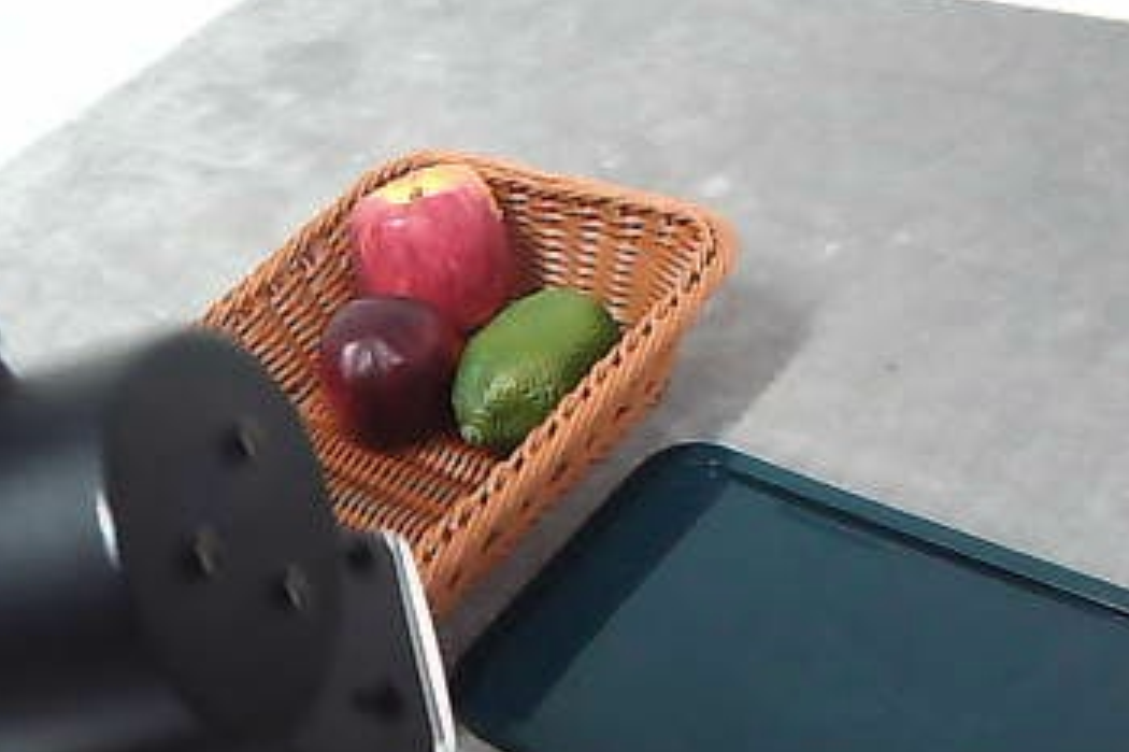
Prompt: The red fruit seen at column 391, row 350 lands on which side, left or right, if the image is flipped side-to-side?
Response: right

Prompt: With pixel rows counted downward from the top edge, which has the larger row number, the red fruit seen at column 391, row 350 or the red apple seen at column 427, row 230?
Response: the red fruit

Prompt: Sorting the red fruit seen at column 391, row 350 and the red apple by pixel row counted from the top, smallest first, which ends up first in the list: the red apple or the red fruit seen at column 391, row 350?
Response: the red apple

